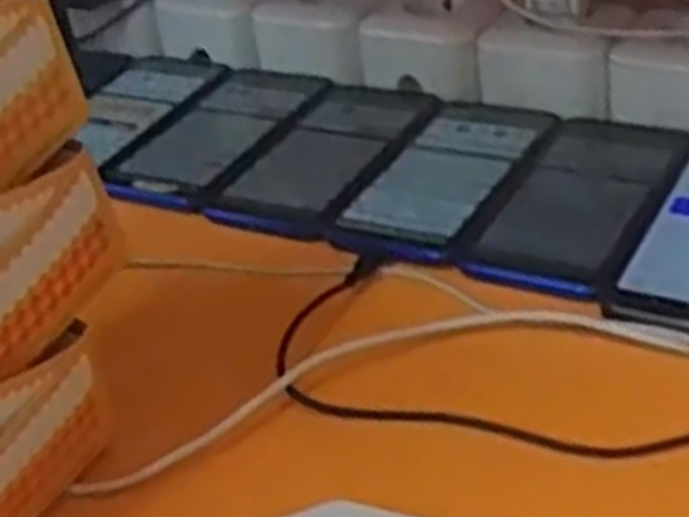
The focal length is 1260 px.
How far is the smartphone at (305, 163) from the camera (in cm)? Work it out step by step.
Edge pixels: (204, 212), (432, 101)
True size across the view ~ 14.5 cm
Size in the image = sqrt((432 - 204)**2 + (212 - 101)**2) = 254 px
Distance from the camera = focal length * true size / size in the image = 1260 * 14.5 / 254 = 71.9 cm
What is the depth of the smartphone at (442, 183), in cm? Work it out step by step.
Edge pixels: (329, 238), (554, 121)
True size across the view ~ 13.9 cm
Size in the image = sqrt((554 - 329)**2 + (238 - 121)**2) = 254 px
Distance from the camera = focal length * true size / size in the image = 1260 * 13.9 / 254 = 69.0 cm
